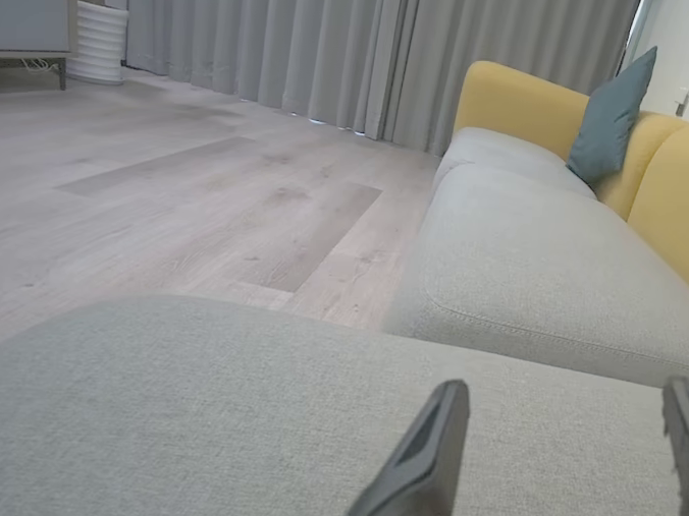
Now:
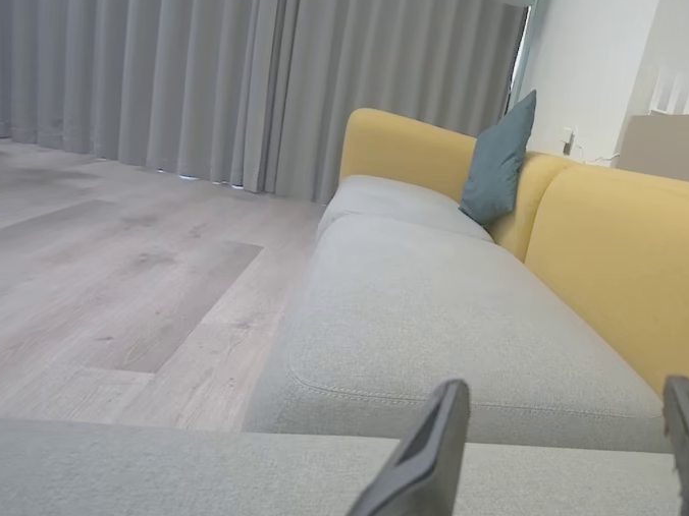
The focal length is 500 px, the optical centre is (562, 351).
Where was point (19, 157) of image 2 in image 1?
[176, 94]
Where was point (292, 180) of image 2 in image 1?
[408, 130]
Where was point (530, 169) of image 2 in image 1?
[641, 129]
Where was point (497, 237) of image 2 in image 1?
[602, 195]
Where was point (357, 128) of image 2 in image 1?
[473, 81]
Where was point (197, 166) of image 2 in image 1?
[325, 111]
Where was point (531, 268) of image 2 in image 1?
[634, 226]
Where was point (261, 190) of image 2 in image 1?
[380, 138]
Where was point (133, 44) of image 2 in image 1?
out of view
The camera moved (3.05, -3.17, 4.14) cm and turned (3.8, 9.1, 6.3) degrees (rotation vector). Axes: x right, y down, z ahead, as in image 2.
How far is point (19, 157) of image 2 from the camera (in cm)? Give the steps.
In image 1: (176, 94)
Lens distortion: too large to triangulate
Depth ≈ 238.2 cm
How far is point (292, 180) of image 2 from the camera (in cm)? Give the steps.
In image 1: (408, 130)
Lens distortion: small
With the camera's turn undone = (408, 130) rotated by (-3.8, -9.1, -6.3) degrees = (298, 178)
Shift in x = 298 - 292 = 6 px, too small to triangulate
Depth ≈ 323.7 cm
